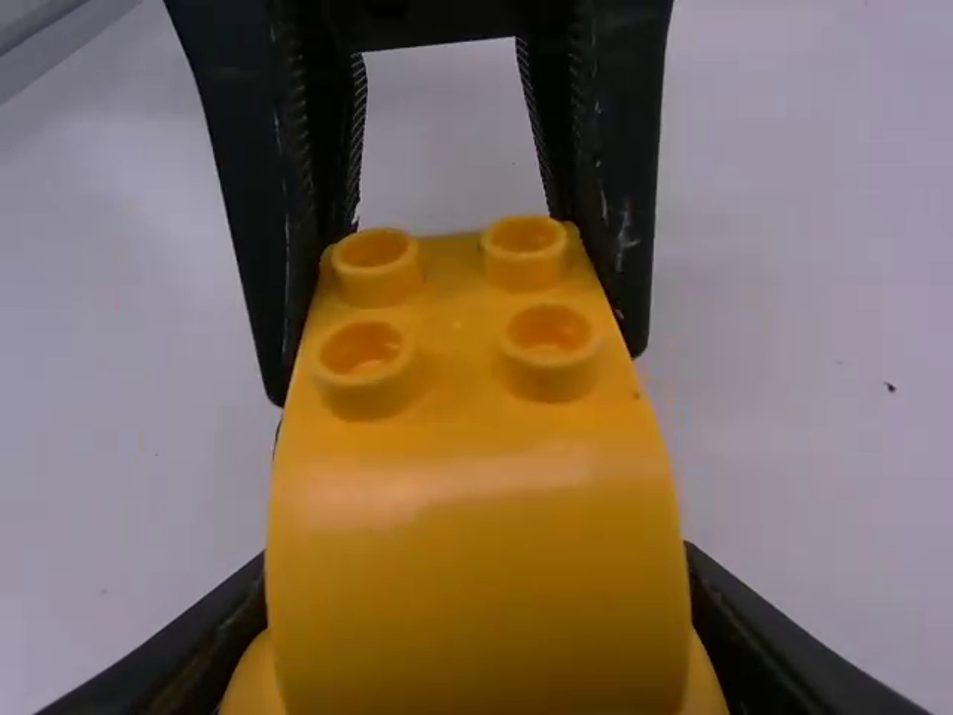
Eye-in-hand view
Q: in the end effector's frame, how should the end effector translate to align with the yellow assembly at (x=474, y=554)? Reply in plain English.
0.0 inches to the left and 1.3 inches up to line up with the yellow assembly at (x=474, y=554).
